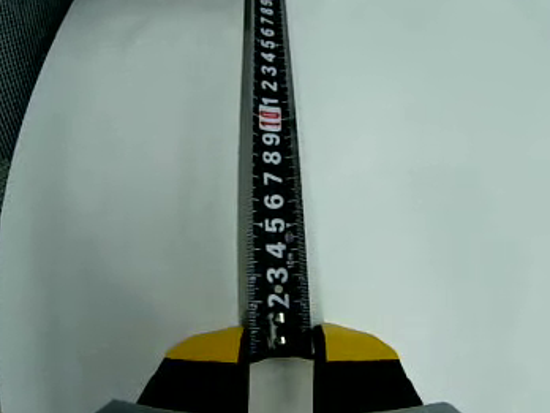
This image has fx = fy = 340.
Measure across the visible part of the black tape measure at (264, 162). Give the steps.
Actual size ≈ 2.3 cm
Opposite edges: (244, 163), (298, 162)
Apparent size = √((298 − 244)² + (163 − 162)²) = 54 px
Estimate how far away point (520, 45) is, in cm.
19.3
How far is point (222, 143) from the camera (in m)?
0.159
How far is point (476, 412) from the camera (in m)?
0.105
